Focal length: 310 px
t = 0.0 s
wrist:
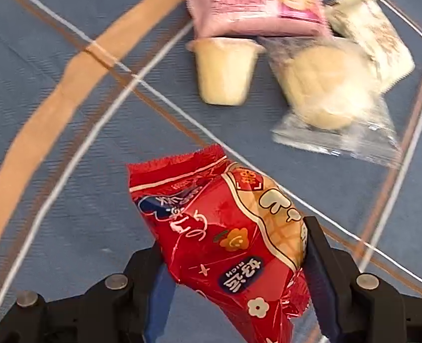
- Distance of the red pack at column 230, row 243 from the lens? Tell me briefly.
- The depth is 9.0 cm.
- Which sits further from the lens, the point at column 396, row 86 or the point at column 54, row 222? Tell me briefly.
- The point at column 396, row 86, it's more distant.
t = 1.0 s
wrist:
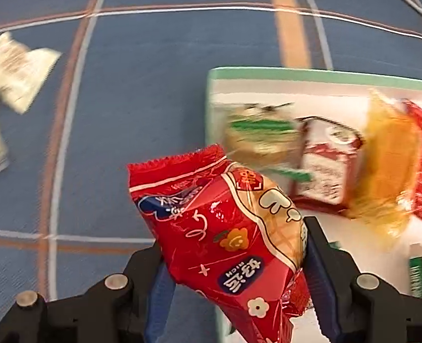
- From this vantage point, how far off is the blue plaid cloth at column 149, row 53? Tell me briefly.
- I'd estimate 26.3 cm.
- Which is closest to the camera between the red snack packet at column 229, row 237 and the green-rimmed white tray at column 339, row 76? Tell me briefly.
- the red snack packet
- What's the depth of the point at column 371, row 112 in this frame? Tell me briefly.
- I'd say 20.9 cm.
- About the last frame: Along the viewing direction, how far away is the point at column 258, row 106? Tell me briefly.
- Looks like 22.4 cm.
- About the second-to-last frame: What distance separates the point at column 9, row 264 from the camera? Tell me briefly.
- The point at column 9, row 264 sits about 16.1 cm away.
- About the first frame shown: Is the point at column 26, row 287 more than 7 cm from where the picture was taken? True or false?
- True.
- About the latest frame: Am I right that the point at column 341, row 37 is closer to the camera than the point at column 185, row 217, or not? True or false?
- False.
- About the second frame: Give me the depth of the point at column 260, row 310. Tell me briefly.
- Roughly 8.6 cm.
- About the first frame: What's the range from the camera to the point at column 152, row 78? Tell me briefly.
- 19.5 cm.
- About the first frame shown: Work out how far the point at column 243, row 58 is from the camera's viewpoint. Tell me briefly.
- The camera is 17.2 cm from the point at column 243, row 58.
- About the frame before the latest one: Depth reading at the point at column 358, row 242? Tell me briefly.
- 19.6 cm, roughly.
